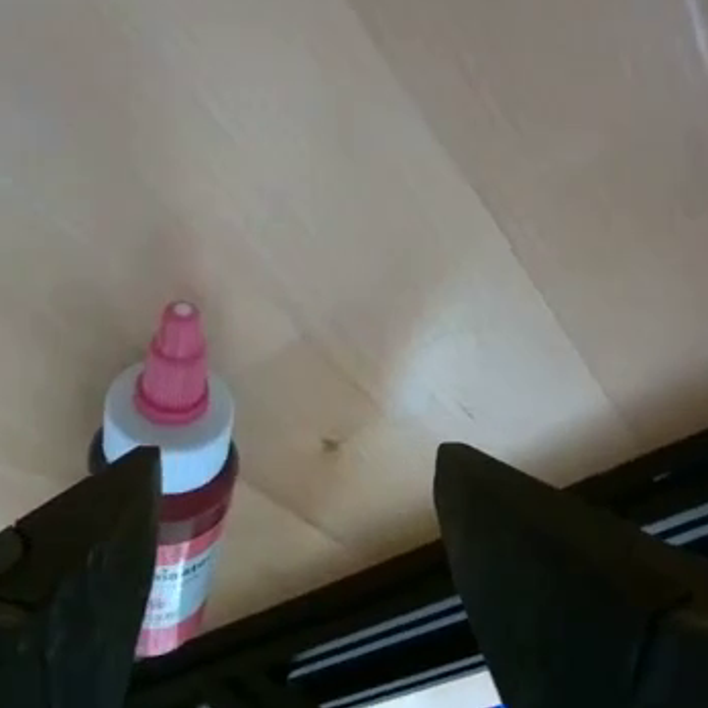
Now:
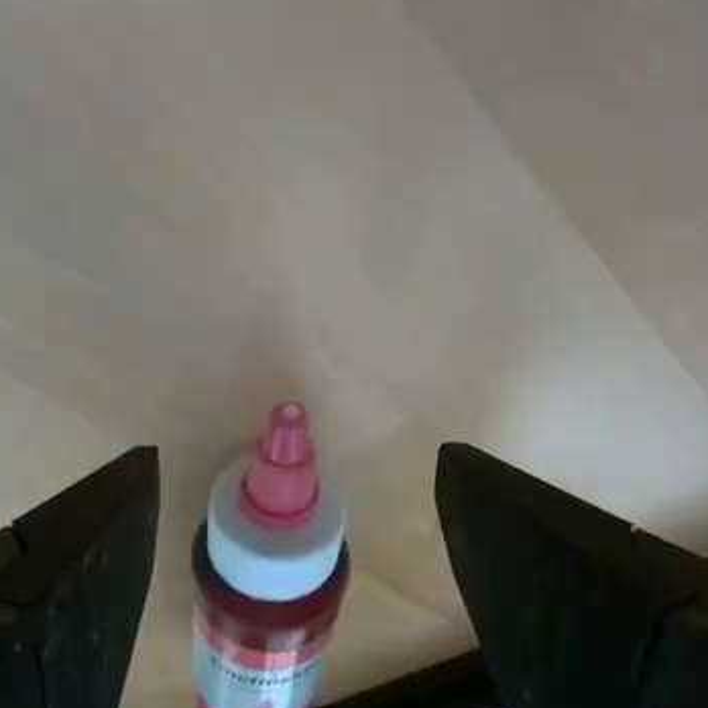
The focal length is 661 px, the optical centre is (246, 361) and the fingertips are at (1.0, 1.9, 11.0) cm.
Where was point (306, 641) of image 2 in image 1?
[195, 536]
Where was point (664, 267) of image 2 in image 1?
[532, 208]
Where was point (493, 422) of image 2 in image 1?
[384, 348]
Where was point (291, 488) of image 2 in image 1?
[182, 384]
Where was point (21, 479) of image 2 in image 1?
out of view
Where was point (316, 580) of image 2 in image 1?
[206, 475]
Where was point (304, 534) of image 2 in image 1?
[194, 429]
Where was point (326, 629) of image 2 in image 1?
[216, 525]
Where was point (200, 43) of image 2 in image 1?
out of view
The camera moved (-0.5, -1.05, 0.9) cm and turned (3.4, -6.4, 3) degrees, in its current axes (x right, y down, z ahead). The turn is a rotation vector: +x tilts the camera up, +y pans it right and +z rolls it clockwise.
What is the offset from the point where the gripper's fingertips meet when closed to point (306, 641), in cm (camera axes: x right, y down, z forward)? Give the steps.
Same point in image 1: (195, 536)
Lens distortion: small
With the camera's turn undone = (195, 536) rotated by (-3.4, 6.4, -3) degrees = (279, 579)
Disparity in y = 579 - 641 = -62 px
Pixels from centre = 579 - 361 = 218 px
Depth = (focal length × move down - pixels from centre × move ahead) / disparity = (661 × (-1.05) - 218 × 0.9) / (-62) = (-694.05 - 196.2) / (-62) = -890.25 / (-62) = 14.4 cm
Right of the camera = (x - centre x) × depth / focal length = (306 - 246) × 14.4 / 661 = 1.3 cm
Down from the camera = (y - centre y) × depth / focal length = (641 - 361) × 14.4 / 661 = 6.1 cm
From the fingertips = (right, down, depth) - fingertips = (1.3, 6.1, 14.4) - (1.0, 1.9, 11.0) = (0.3, 4.2, 3.4) cm
Between the fingers? no
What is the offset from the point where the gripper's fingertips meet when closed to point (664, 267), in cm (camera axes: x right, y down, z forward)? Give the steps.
Same point in image 1: (532, 208)
Lens distortion: small
With the camera's turn undone = (532, 208) rotated by (-3.4, 6.4, -3) degrees = (612, 224)
Disparity in x = 612 - 664 = -52 px
Pixels from centre = 612 - 246 = 366 px
Depth = (focal length × move right - pixels from centre × move ahead) / disparity = (661 × (-0.5) - 366 × 0.9) / (-52) = (-330.5 - 329.4) / (-52) = -659.9 / (-52) = 12.7 cm
Right of the camera = (x - centre x) × depth / focal length = (664 - 246) × 12.7 / 661 = 8.0 cm
Down from the camera = (y - centre y) × depth / focal length = (267 - 361) × 12.7 / 661 = -1.8 cm
From the fingertips = (right, down, depth) - fingertips = (8.0, -1.8, 12.7) - (1.0, 1.9, 11.0) = (7.0, -3.7, 1.7) cm
Between the fingers? no
